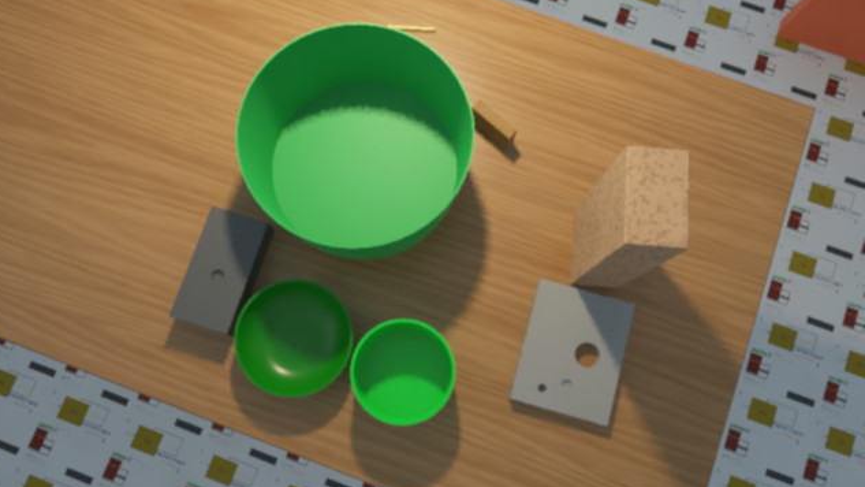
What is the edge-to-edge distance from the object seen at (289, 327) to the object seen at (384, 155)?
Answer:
approx. 1.3 inches
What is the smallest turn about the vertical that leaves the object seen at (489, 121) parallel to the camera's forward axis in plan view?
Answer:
approx. 51°
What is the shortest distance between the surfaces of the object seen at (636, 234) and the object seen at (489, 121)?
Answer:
approx. 4.1 inches
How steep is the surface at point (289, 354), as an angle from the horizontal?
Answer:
approx. 0°
